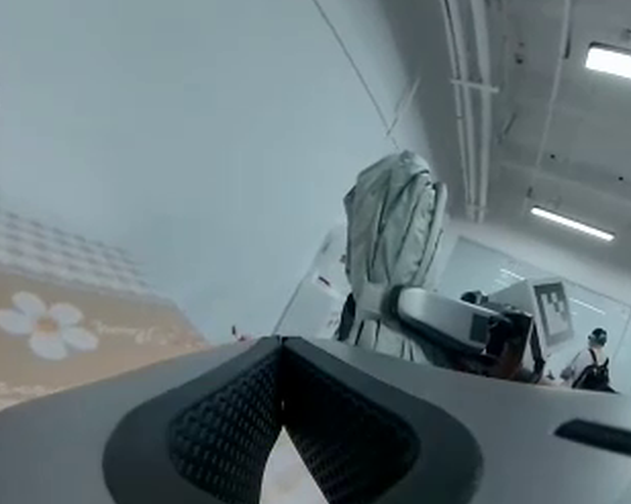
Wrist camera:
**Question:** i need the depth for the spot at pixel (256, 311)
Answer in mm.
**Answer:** Roughly 1854 mm.

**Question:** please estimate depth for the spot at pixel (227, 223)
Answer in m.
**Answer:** Roughly 1.37 m.

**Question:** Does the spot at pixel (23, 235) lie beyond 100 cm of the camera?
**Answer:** No.

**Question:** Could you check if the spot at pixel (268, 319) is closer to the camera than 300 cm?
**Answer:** Yes.

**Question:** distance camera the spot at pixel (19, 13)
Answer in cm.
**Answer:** Roughly 43 cm.

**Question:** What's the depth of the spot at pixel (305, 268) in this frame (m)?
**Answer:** Roughly 2.07 m.

